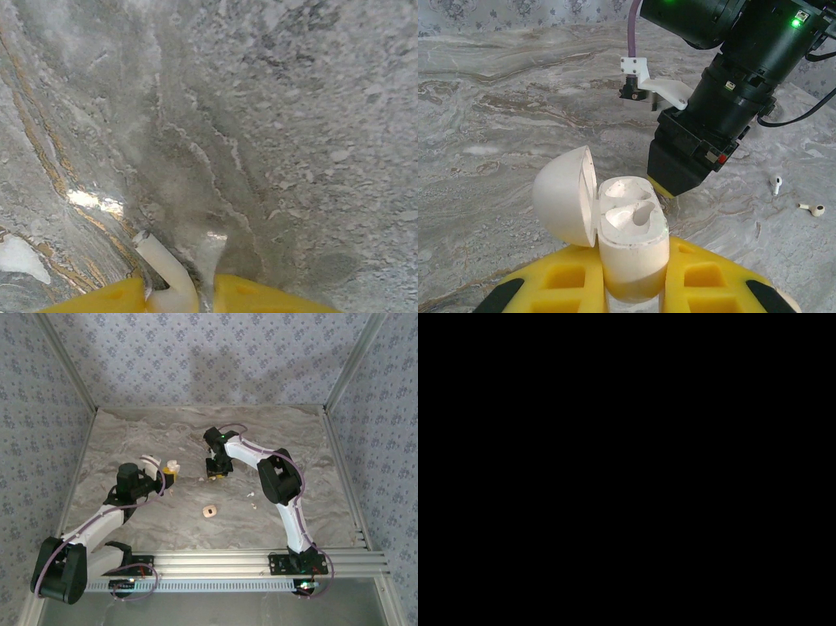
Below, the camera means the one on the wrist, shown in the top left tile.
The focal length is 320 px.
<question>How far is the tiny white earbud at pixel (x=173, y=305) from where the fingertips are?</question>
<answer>0.005 m</answer>
